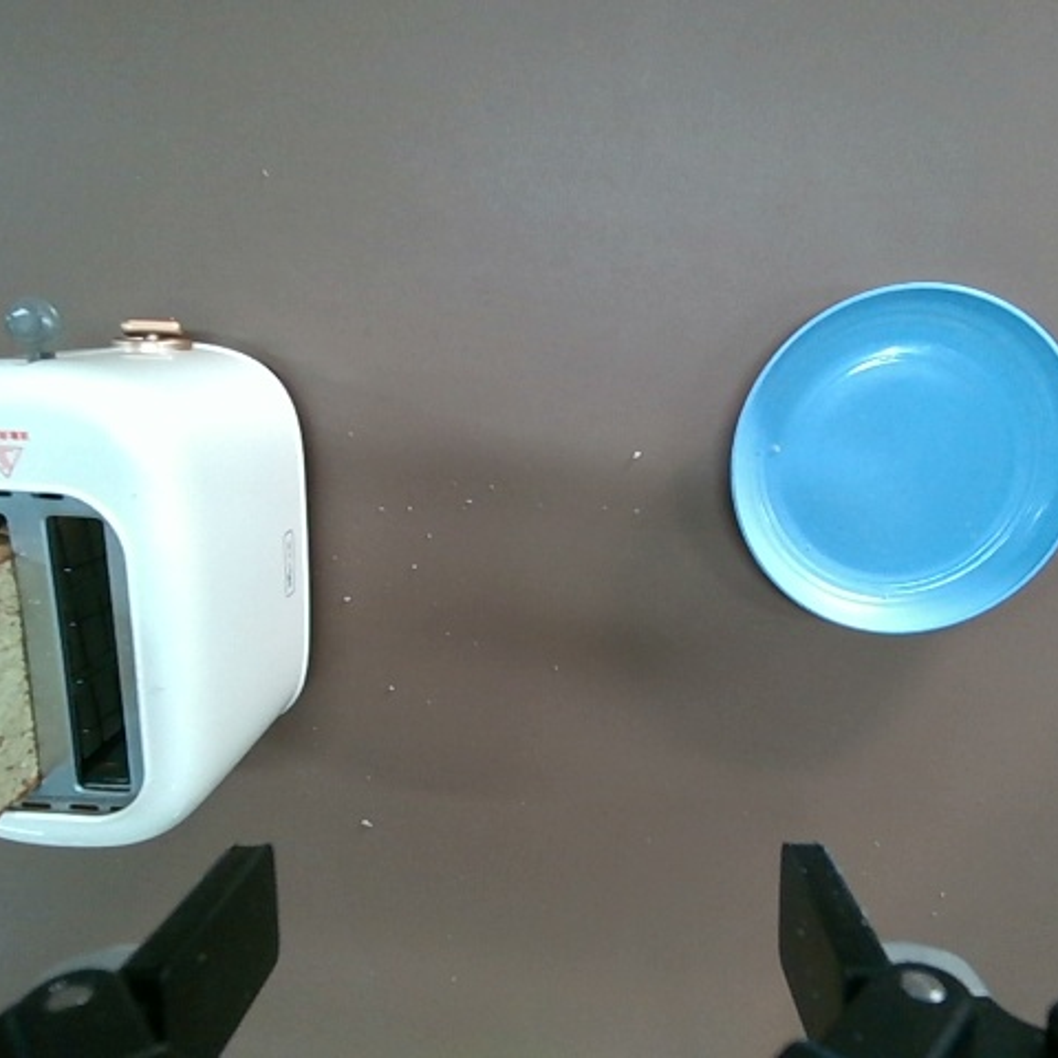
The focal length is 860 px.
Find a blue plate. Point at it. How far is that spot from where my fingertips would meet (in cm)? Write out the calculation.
Where the fingertips would meet: pixel (531, 860), depth ≈ 16.4 cm
Blue plate: pixel (913, 439), depth ≈ 49.0 cm
Forward = object depth - fingertip depth = 49.0 - 16.4 = 32.6 cm
Right of the fingertips ≈ 19.9 cm
Down from the fingertips ≈ -11.9 cm
Distance = √(forward² + right² + down²) = √(32.6² + 19.9² + (-11.9)²) = 40.0 cm
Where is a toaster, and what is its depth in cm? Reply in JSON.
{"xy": [133, 463], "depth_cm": 34.6}
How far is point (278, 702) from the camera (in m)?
0.49
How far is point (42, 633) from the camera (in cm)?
37.0
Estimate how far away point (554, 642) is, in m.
0.53
